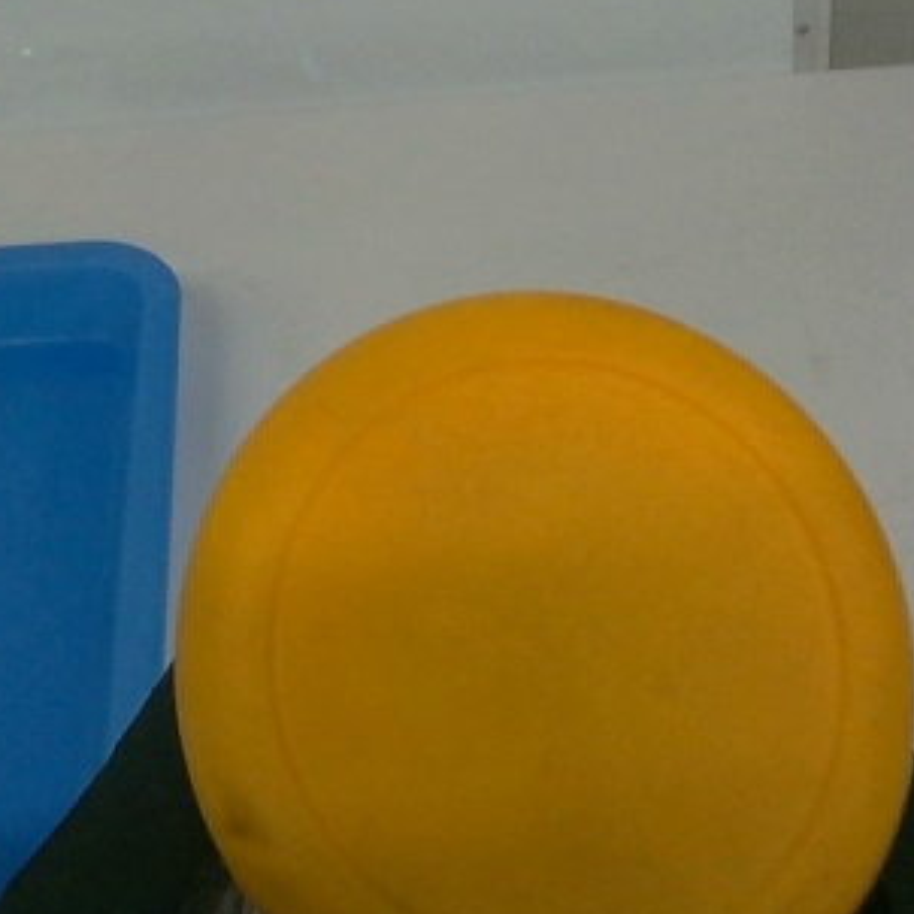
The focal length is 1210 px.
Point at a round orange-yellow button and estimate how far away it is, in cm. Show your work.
Pixel: (546, 634)
Opposite edges: (180, 635), (912, 635)
Size in the image = 912 - 180 = 732 px
Real size: about 4.0 cm
Depth = focal length * real size / size in the image = 1210 * 4.0 / 732 = 6.6 cm
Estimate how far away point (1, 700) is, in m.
0.34
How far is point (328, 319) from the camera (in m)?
0.47
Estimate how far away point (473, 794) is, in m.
0.06
